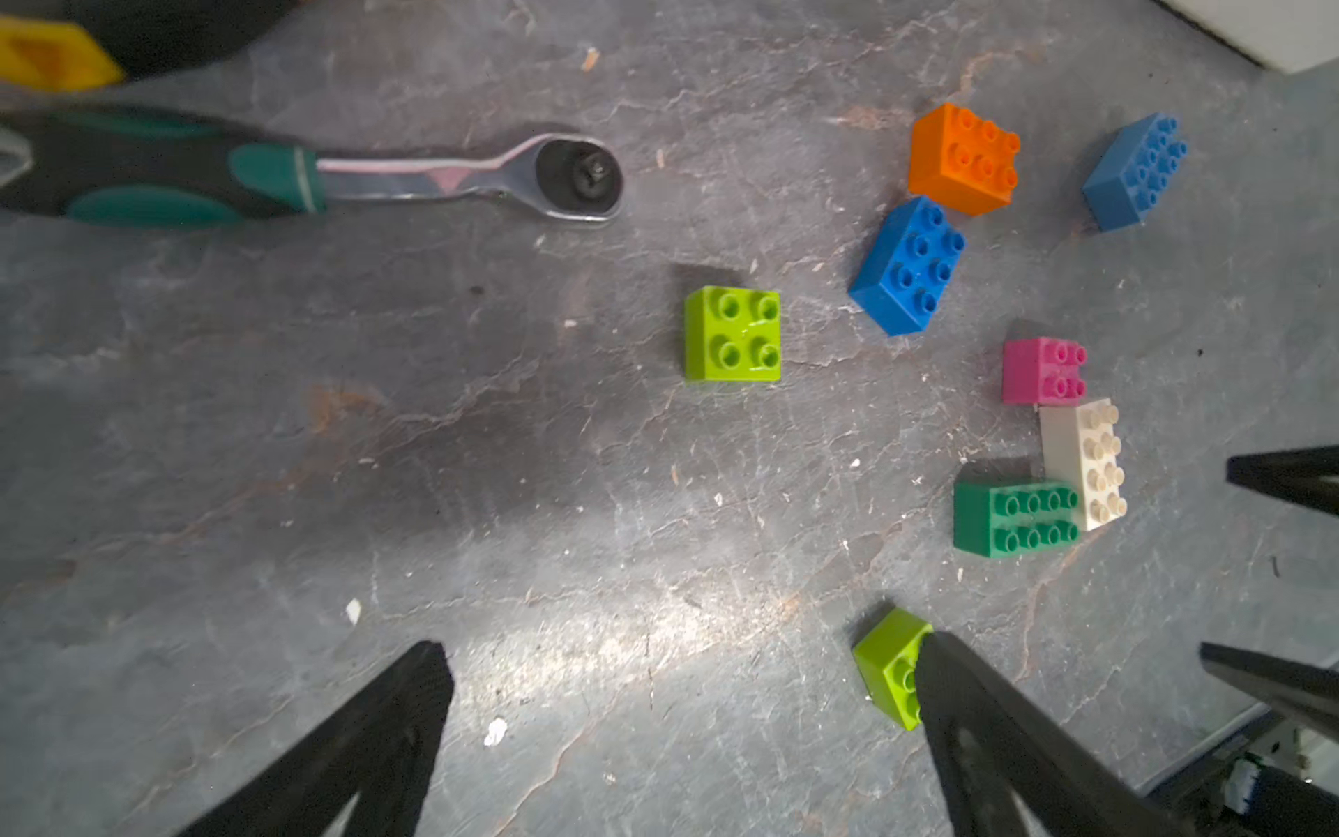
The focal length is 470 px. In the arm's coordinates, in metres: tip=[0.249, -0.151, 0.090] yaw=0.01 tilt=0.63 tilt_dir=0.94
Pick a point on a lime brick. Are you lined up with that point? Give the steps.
Lime brick: pixel (732, 318)
Going straight down, the gripper lands at: (588, 561)
Error right in the picture ≈ 0.045 m
Error up in the picture ≈ 0.082 m
Picture right, in the arm's axes = (cos(yaw), sin(yaw)) = (cos(0.01), sin(0.01)) = (1.000, 0.010)
Picture up, in the arm's axes = (-sin(yaw), cos(yaw)) = (-0.010, 1.000)
Move = error right * picture right + error up * picture up = 0.045 * (1.000, 0.010) + 0.082 * (-0.010, 1.000) = (0.044, 0.082) m
Goal = tip + move = (0.249, -0.151) + (0.044, 0.082) = (0.293, -0.069) m
Length of the move = sqrt(0.044^2 + 0.082^2) = 0.093 m
Lined up (within 0.02 m)? 0.093 >= 0.02, so no
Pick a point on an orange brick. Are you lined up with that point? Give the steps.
Orange brick: pixel (964, 176)
Going straight down, the gripper lands at: (588, 561)
Error right in the picture ≈ 0.170 m
Error up in the picture ≈ 0.153 m
Picture right, in the arm's axes = (cos(yaw), sin(yaw)) = (cos(0.01), sin(0.01)) = (1.000, 0.010)
Picture up, in the arm's axes = (-sin(yaw), cos(yaw)) = (-0.010, 1.000)
Move = error right * picture right + error up * picture up = 0.170 * (1.000, 0.010) + 0.153 * (-0.010, 1.000) = (0.168, 0.155) m
Goal = tip + move = (0.249, -0.151) + (0.168, 0.155) = (0.417, 0.004) m
Length of the move = sqrt(0.168^2 + 0.155^2) = 0.229 m
Lined up (within 0.02 m)? 0.229 >= 0.02, so no
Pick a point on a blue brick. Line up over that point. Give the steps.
Blue brick: pixel (904, 277)
Going straight down, the gripper lands at: (588, 561)
Error right in the picture ≈ 0.131 m
Error up in the picture ≈ 0.106 m
Picture right, in the arm's axes = (cos(yaw), sin(yaw)) = (cos(0.01), sin(0.01)) = (1.000, 0.010)
Picture up, in the arm's axes = (-sin(yaw), cos(yaw)) = (-0.010, 1.000)
Move = error right * picture right + error up * picture up = 0.131 * (1.000, 0.010) + 0.106 * (-0.010, 1.000) = (0.130, 0.107) m
Goal = tip + move = (0.249, -0.151) + (0.130, 0.107) = (0.379, -0.044) m
Length of the move = sqrt(0.130^2 + 0.107^2) = 0.168 m
Lined up before the move (within 0.02 m)? 0.168 >= 0.02, so no
